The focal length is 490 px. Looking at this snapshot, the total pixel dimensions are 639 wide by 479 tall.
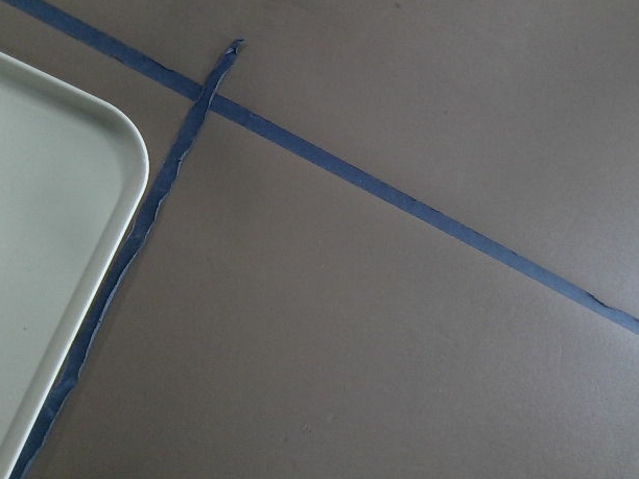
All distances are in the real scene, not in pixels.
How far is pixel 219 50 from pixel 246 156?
0.060 m

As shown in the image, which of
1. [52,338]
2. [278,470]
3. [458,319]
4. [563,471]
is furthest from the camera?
[563,471]

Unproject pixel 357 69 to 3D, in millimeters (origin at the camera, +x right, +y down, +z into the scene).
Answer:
(23, -103, 294)

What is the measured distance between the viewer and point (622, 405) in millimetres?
349

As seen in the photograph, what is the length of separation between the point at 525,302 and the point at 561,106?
138 millimetres

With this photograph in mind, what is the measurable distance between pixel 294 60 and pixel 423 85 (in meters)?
0.084

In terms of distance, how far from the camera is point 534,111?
1.089 feet

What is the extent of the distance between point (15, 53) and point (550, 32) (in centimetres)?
33.1

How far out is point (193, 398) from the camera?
261 millimetres

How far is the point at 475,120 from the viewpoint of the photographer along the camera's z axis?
1.043 feet

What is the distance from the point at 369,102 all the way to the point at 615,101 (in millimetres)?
194

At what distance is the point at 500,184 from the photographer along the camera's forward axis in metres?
0.323

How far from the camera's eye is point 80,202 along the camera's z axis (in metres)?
0.244

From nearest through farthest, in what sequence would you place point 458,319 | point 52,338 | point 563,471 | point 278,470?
point 52,338
point 278,470
point 458,319
point 563,471

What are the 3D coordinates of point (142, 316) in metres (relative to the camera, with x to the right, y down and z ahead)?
(-0.093, 0.041, 0.255)

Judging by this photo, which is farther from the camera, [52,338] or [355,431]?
[355,431]

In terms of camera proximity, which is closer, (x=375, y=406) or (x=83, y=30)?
(x=83, y=30)

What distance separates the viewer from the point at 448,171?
12.25 inches

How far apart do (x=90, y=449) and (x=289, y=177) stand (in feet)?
0.582

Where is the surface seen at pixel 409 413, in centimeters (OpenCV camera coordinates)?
(5.6, 10.7, 29.9)

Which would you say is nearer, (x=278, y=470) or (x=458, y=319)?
(x=278, y=470)

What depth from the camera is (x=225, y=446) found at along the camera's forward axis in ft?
0.872

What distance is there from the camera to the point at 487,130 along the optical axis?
1.051 ft
